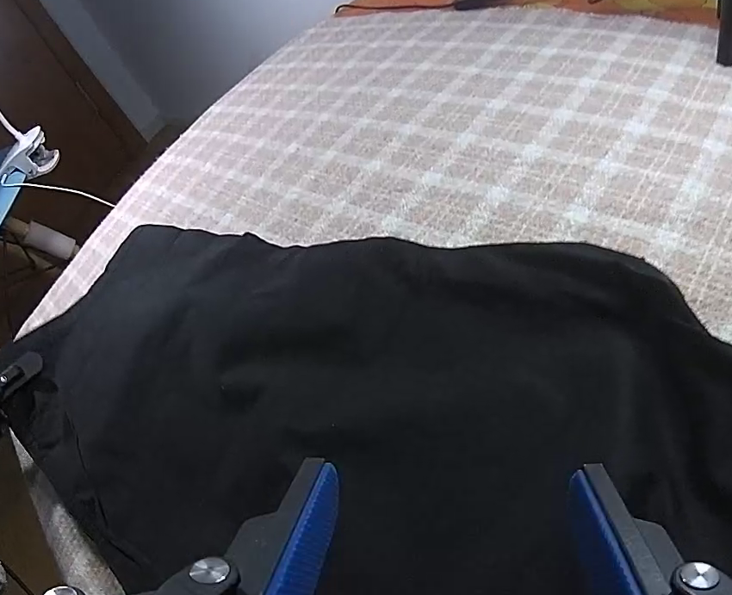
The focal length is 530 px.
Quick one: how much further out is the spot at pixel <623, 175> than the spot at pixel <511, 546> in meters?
0.092 m
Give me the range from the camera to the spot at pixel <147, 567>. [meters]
0.226 m
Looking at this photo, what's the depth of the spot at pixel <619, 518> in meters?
0.084 m
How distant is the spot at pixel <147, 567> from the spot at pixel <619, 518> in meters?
0.232 m
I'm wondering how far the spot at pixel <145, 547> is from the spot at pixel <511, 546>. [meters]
0.182 m
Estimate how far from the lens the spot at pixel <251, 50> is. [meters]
0.951 m
